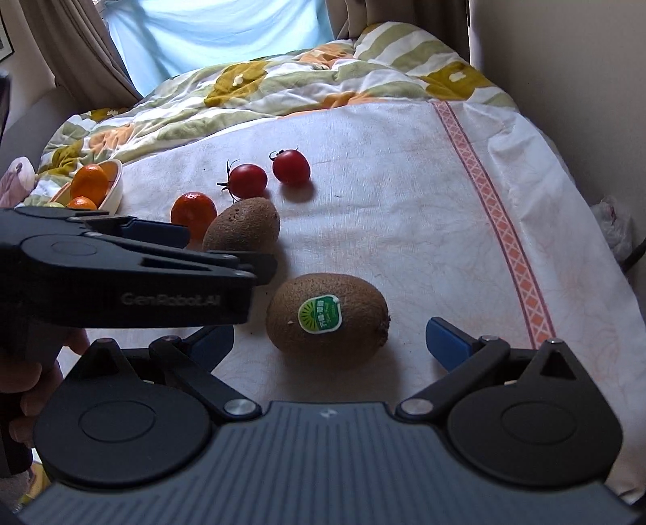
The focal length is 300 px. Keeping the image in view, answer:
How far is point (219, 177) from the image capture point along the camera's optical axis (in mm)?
291

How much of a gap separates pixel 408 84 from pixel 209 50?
1.165 m

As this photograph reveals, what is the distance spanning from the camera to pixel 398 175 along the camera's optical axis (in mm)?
242

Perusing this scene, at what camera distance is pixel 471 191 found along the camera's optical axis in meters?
0.217

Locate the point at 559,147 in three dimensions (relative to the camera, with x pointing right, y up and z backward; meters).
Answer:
(0.681, 0.296, -0.647)

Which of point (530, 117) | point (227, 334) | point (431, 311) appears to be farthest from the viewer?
point (530, 117)

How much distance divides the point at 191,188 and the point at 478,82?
712mm

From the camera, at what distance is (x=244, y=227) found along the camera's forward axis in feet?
0.605

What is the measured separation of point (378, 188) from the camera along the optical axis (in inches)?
9.30

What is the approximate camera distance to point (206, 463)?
40mm

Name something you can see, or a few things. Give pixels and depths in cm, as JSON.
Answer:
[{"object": "mandarin", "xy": [194, 214], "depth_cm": 22.3}, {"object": "quilt", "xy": [283, 81], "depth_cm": 75.9}, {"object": "plain kiwi", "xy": [242, 226], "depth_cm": 18.5}, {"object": "white cloth", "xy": [404, 202], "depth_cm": 22.2}]

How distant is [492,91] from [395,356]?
67.8 centimetres

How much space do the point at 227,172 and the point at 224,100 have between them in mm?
712

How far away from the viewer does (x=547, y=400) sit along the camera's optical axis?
1.96 inches

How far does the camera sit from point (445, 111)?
10.87 inches

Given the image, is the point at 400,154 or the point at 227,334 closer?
the point at 227,334

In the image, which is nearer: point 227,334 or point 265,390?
point 227,334

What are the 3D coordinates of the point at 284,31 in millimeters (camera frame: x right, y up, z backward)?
(-207, 1065, -1193)
